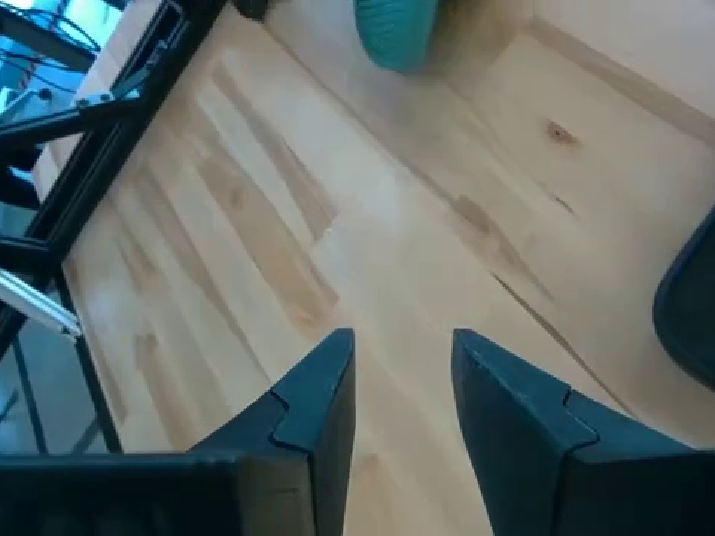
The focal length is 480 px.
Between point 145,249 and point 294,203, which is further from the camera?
point 145,249

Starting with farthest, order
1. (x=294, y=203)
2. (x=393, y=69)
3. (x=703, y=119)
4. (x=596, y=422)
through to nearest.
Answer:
(x=294, y=203)
(x=393, y=69)
(x=703, y=119)
(x=596, y=422)

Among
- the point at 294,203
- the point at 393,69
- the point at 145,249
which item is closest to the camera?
the point at 393,69

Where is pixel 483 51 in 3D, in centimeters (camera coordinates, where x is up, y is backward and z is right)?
(14.2, -31.3, 8.2)

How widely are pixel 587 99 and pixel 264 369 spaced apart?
28.6 cm

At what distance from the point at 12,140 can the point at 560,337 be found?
0.524 m

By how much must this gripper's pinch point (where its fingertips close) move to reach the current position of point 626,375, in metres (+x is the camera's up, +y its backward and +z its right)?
(-0.035, -0.127, 0.121)

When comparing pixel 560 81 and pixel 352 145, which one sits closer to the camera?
pixel 560 81

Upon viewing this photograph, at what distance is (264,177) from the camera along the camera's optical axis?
1.347 feet

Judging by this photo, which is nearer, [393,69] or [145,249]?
[393,69]

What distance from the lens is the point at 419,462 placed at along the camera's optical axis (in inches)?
11.40

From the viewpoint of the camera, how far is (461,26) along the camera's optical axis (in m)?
0.325

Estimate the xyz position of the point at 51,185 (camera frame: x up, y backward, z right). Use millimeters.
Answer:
(106, -629, -394)

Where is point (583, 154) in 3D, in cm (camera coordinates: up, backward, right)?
(6.4, -26.7, 12.6)

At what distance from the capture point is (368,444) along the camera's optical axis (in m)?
0.311

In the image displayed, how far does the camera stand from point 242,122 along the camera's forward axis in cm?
44.0

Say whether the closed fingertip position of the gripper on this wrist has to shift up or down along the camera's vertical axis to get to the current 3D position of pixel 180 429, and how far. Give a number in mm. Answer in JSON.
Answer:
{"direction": "down", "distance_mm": 120}

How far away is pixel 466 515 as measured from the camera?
26.8cm

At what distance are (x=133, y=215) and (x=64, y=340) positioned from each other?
0.568 ft

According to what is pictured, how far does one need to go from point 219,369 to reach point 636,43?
1.204 feet

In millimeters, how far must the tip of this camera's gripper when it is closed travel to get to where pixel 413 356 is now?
200

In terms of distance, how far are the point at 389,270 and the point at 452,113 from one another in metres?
0.111

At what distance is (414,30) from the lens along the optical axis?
0.297m

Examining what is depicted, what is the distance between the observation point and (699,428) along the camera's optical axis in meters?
0.216

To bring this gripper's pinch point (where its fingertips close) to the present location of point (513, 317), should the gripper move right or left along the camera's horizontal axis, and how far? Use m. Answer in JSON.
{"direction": "right", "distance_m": 0.075}

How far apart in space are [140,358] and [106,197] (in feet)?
0.679

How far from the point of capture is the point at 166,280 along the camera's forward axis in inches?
18.34
